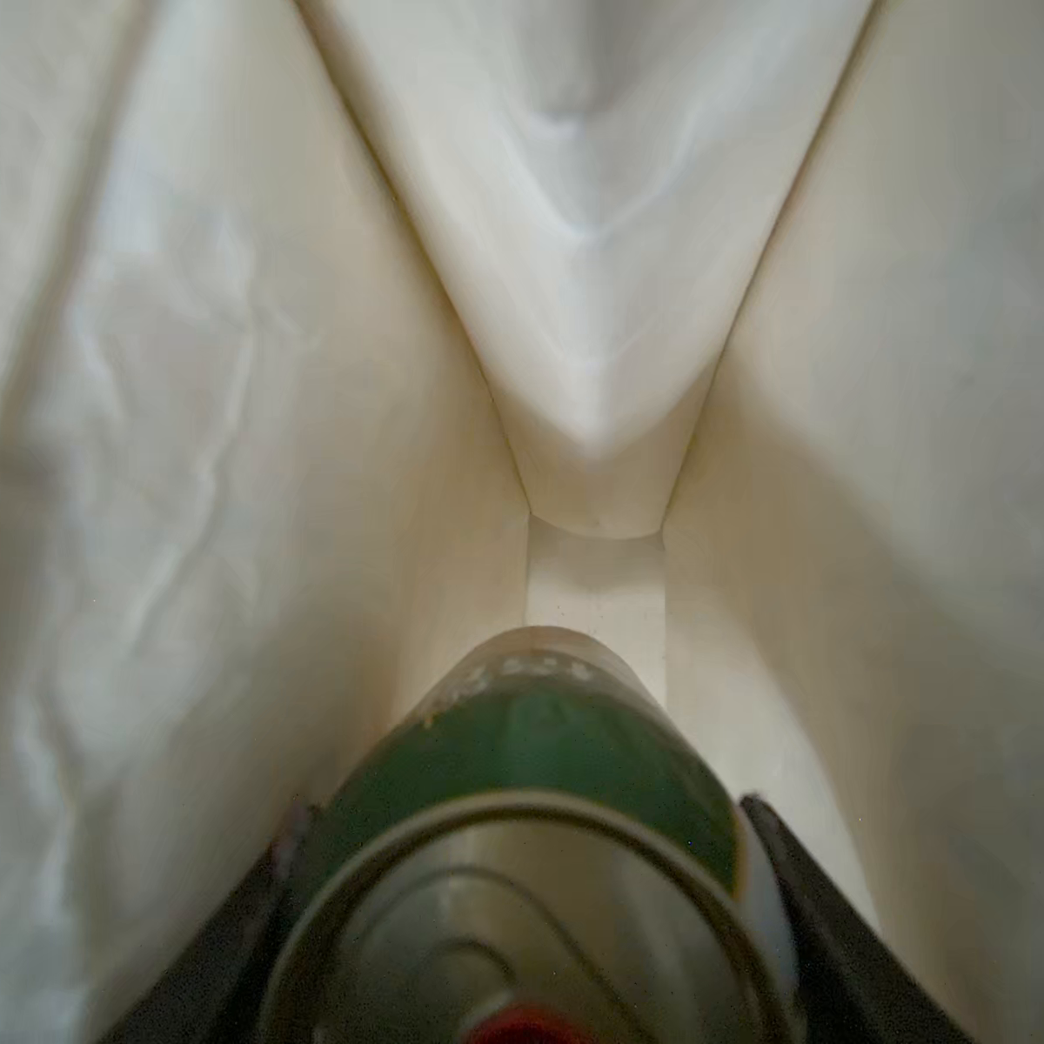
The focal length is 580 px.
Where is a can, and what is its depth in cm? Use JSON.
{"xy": [537, 832], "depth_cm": 6.5}
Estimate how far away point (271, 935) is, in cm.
7.2
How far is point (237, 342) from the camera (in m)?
0.070
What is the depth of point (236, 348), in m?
0.070
